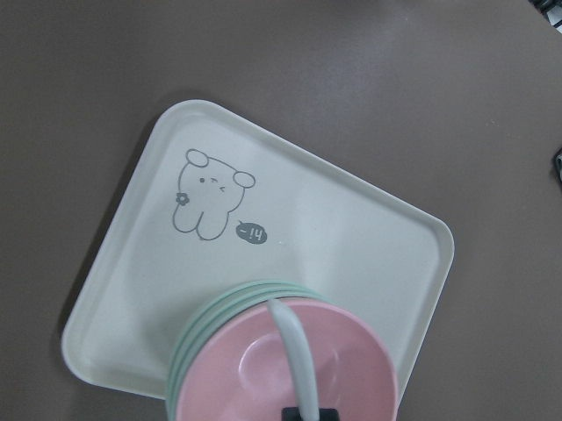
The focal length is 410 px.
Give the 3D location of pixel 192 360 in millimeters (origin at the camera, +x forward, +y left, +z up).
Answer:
(263, 57, -96)

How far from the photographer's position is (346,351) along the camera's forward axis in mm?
306

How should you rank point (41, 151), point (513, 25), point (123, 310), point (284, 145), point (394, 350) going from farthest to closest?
1. point (513, 25)
2. point (394, 350)
3. point (284, 145)
4. point (123, 310)
5. point (41, 151)

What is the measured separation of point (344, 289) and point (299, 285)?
0.05 meters

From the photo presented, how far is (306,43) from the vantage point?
0.34 m

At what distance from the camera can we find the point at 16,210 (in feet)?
0.89

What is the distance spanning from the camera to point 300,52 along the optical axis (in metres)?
0.34

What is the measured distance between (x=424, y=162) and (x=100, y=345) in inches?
12.59

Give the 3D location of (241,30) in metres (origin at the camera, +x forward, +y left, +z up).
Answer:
(0.317, 0.031, 0.142)

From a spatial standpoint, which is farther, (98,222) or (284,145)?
(284,145)

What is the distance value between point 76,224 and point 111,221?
2.3cm

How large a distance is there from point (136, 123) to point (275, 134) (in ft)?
0.35

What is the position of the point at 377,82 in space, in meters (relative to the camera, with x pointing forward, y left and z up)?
(0.365, -0.086, 0.116)

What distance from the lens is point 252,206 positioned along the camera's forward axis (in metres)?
0.33

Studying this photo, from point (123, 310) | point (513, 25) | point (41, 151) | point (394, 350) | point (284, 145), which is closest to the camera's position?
point (41, 151)

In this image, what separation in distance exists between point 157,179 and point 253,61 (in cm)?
11.9

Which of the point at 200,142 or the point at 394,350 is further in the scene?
the point at 394,350

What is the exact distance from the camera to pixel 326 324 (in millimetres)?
290

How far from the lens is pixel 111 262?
295mm

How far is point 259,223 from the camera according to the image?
333 mm

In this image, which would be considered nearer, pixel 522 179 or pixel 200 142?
pixel 200 142

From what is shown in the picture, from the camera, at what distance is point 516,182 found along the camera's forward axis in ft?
1.44

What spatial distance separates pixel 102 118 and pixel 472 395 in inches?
17.66
